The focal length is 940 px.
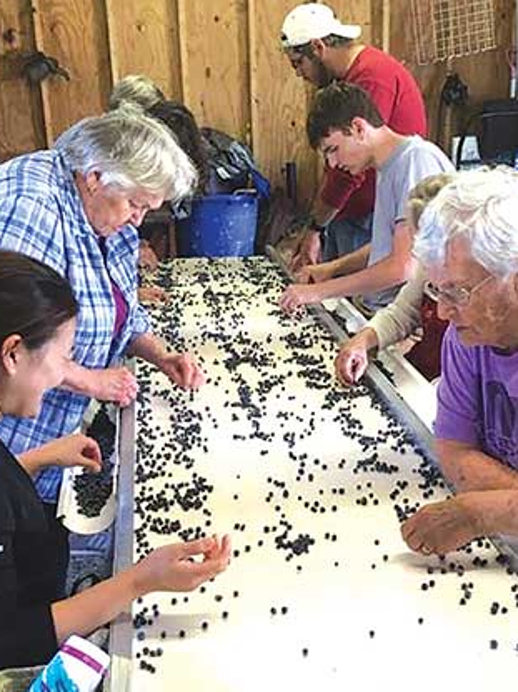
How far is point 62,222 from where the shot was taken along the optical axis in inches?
88.2

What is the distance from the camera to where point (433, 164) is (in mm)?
2772

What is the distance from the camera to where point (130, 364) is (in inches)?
108

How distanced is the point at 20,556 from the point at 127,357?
4.14 ft

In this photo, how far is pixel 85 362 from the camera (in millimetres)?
2446

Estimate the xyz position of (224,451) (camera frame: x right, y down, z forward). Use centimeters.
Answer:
(-8, 23, 207)

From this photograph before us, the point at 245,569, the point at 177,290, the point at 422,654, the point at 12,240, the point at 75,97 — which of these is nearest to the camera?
the point at 422,654

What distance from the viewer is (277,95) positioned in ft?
18.4

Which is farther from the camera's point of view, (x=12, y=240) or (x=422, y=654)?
(x=12, y=240)

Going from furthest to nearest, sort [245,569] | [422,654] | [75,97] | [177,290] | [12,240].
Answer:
[75,97] > [177,290] > [12,240] > [245,569] > [422,654]

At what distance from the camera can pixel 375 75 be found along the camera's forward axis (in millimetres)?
3659

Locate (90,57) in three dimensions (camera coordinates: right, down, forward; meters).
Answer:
(-0.95, -1.61, 5.41)

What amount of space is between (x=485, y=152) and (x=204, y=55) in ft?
5.69

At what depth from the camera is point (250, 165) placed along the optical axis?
516 cm

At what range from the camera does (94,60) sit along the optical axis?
5.42 m

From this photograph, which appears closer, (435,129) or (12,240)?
(12,240)

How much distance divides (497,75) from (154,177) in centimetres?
413

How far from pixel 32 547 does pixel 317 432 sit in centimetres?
79

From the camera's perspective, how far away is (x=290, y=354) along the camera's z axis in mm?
2748

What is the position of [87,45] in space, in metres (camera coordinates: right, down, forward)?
(-0.96, -1.67, 5.39)

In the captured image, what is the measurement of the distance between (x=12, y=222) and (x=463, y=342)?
105cm

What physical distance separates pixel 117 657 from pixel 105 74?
15.2ft

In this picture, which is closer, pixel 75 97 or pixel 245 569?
pixel 245 569
